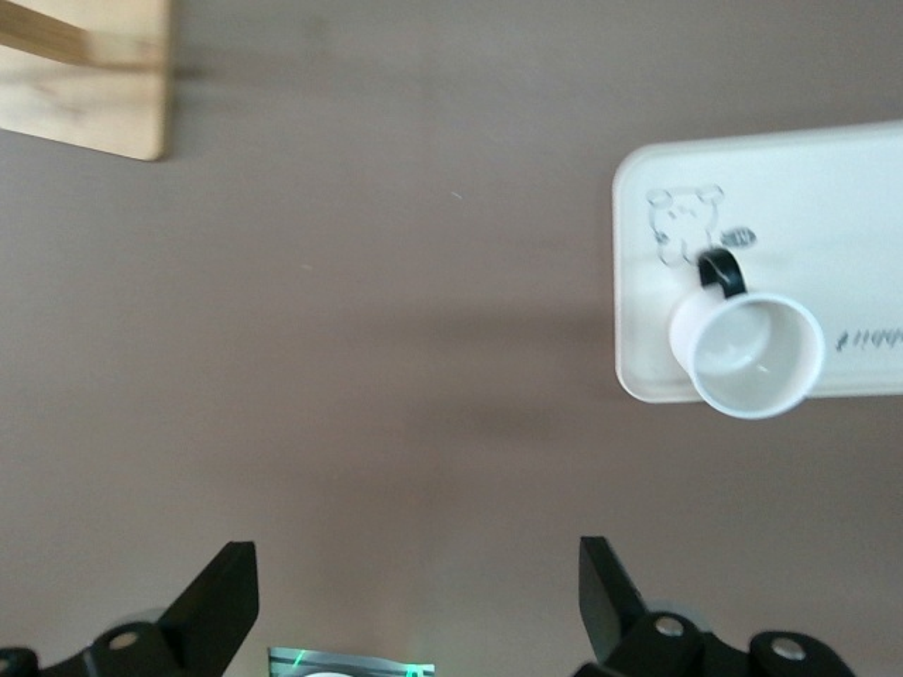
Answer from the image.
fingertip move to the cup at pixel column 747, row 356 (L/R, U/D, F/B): 26.8 cm to the right; 2.4 cm up; 32.2 cm forward
